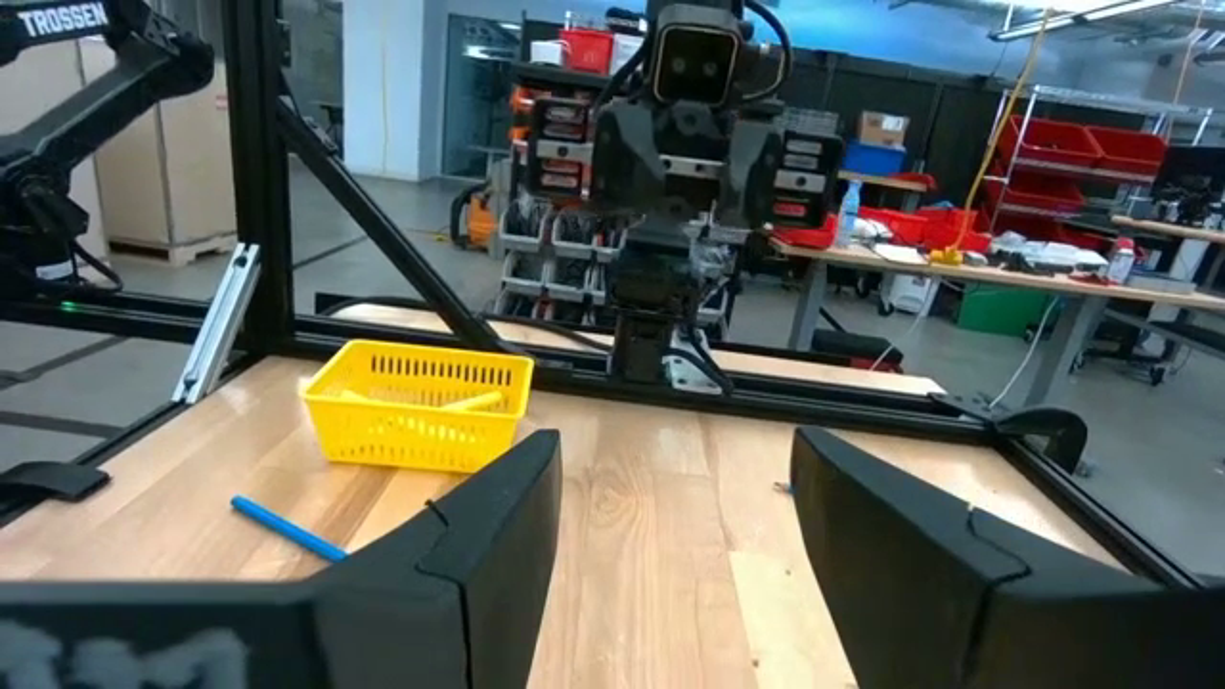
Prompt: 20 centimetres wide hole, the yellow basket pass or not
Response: Yep.

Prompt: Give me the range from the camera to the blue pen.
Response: Estimated at 37.4 centimetres.

